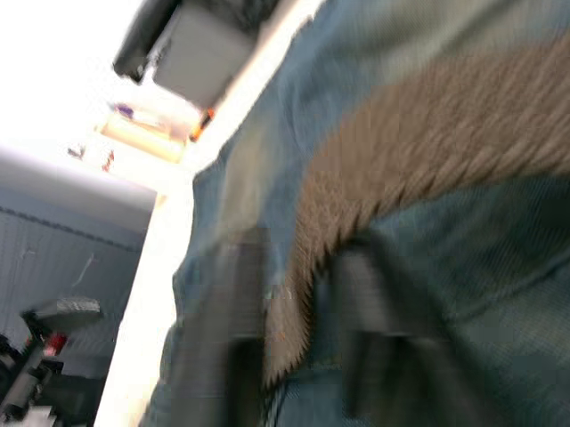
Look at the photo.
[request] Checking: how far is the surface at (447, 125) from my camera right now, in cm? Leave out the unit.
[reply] 6.4
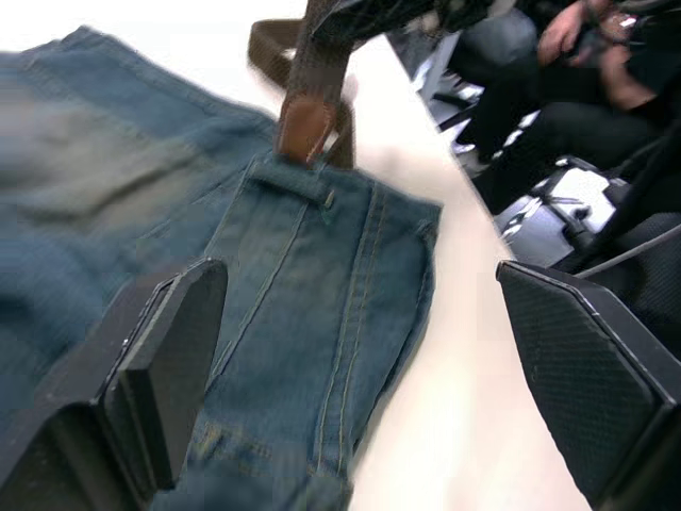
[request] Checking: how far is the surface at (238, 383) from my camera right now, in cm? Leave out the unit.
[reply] 18.3
